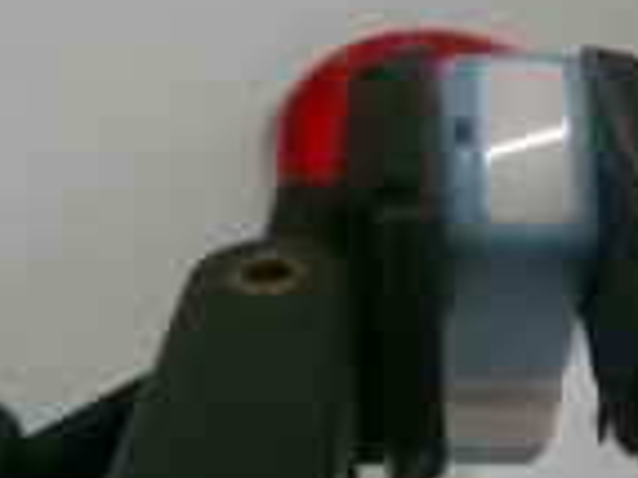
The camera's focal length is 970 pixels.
the spot at [37, 417] range from camera (centimeters):
20.2
measured depth of the spot at [37, 279] (centimeters):
22.3
the small blue-and-white block seen at [506, 212]-the spot at [51, 408] closer to camera:
small blue-and-white block seen at [506, 212]
depth of the spot at [430, 381] (centimeters):
8.8
